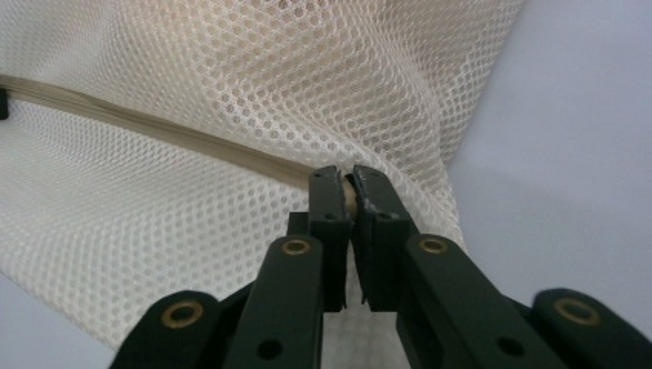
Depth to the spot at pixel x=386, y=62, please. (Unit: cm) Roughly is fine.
12 centimetres.
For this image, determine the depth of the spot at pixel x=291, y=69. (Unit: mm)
127 millimetres.
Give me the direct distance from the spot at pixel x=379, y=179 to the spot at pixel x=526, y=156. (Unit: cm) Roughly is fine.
9 centimetres.
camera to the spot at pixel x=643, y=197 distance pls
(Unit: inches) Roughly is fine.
5 inches.
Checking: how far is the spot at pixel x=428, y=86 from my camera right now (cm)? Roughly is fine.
14 centimetres.
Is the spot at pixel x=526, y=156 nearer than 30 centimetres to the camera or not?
Yes.
